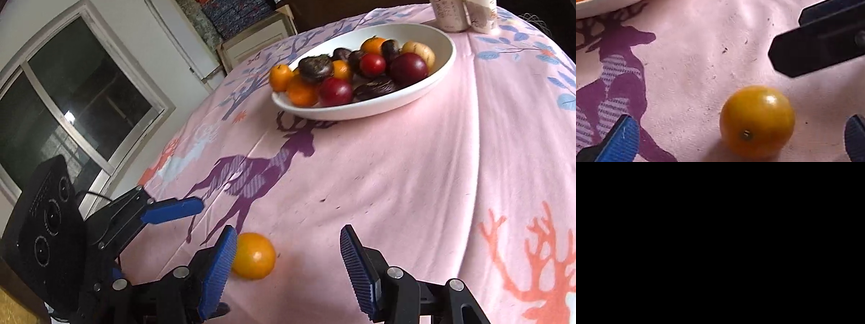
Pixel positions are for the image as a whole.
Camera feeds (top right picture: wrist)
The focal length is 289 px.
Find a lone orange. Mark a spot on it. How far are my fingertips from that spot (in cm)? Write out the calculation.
Where the fingertips would meet: pixel (740, 117), depth ≈ 13.1 cm
Lone orange: pixel (757, 121), depth ≈ 12.3 cm
Ahead = object depth - fingertip depth = 12.3 - 13.1 = -0.8 cm
Right of the fingertips ≈ 0.7 cm
Down from the fingertips ≈ 0.0 cm
Straight-line distance = √(ahead² + right² + down²) = √((-0.8)² + 0.7² + 0.0²) = 1.1 cm
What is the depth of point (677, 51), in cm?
20.7
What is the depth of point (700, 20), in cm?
22.8
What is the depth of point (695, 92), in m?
0.18
